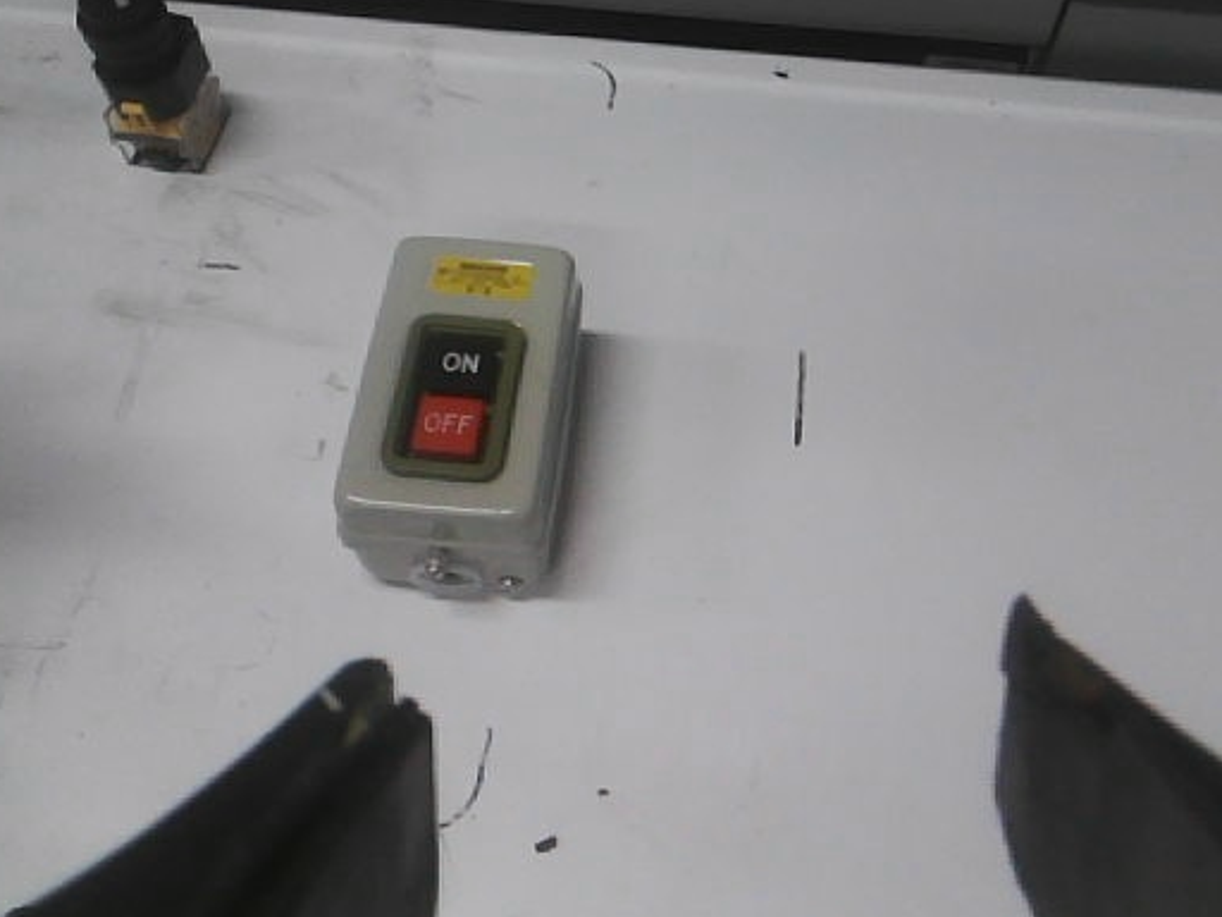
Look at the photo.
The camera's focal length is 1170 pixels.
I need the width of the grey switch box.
about 6.1 centimeters
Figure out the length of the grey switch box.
about 10.5 centimeters
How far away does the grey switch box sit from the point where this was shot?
about 31.3 centimeters
